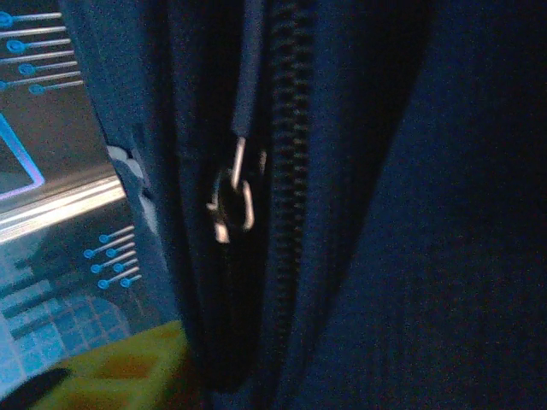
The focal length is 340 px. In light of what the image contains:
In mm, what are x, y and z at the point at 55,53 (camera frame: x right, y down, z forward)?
(-286, -202, 430)

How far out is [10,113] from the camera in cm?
47.2

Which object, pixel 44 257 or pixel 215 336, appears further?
pixel 44 257

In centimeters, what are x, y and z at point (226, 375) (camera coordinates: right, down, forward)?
(-1.0, 3.4, 6.7)

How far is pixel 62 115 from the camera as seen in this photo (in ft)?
1.720

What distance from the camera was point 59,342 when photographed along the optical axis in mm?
628

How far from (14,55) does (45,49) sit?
35 millimetres

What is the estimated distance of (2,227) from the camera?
0.656m

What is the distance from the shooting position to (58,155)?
1.957 ft

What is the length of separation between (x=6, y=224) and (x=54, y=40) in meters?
0.430

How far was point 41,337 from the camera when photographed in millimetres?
622

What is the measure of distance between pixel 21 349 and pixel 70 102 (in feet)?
1.502

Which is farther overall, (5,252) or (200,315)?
(5,252)

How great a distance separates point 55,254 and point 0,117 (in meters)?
0.316

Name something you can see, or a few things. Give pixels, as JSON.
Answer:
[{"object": "slider", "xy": [229, 204]}]

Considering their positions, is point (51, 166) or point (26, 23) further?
point (51, 166)

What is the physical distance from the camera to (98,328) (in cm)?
65.6

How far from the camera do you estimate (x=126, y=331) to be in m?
0.667
